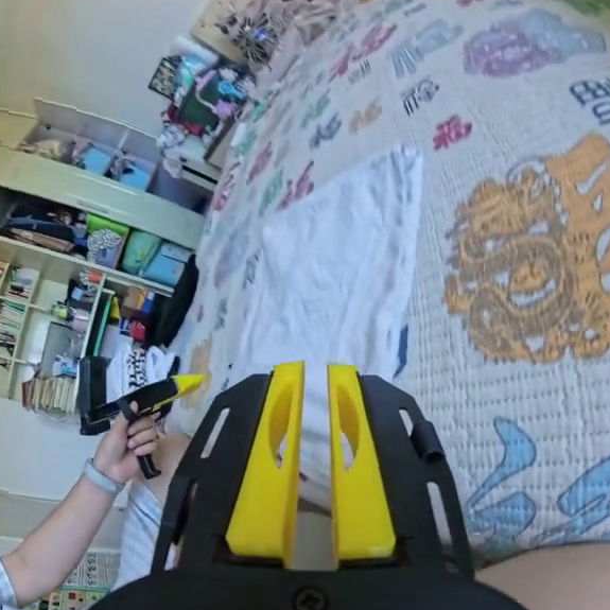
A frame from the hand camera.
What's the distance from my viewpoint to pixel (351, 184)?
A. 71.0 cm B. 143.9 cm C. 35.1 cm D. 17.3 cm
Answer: C. 35.1 cm
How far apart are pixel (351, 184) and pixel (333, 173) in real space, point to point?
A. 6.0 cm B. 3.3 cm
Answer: A. 6.0 cm
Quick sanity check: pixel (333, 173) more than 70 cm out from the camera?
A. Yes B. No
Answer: B. No
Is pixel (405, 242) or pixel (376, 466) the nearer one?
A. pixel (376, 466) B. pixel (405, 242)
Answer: A. pixel (376, 466)
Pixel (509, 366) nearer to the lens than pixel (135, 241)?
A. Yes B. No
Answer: A. Yes
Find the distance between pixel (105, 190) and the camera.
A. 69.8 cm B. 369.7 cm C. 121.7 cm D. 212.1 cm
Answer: D. 212.1 cm
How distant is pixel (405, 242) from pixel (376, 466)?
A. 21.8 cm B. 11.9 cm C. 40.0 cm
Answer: A. 21.8 cm
